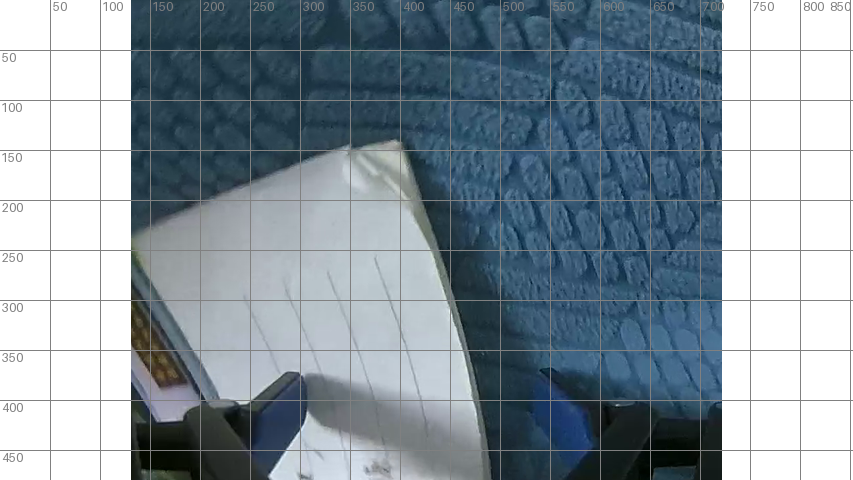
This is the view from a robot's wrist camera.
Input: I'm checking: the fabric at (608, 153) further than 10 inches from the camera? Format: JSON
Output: {"result": false}
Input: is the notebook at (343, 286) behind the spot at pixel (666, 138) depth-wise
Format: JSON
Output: {"result": true}
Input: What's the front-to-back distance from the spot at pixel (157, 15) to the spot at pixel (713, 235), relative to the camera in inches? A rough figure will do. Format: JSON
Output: {"result_in": 1}
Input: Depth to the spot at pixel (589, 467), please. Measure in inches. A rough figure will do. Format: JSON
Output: {"result_in": 3}
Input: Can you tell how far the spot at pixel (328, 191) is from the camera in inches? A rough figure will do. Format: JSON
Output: {"result_in": 5}
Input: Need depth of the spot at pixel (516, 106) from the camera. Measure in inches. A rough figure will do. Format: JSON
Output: {"result_in": 4}
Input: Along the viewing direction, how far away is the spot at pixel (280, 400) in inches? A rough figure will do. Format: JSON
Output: {"result_in": 4}
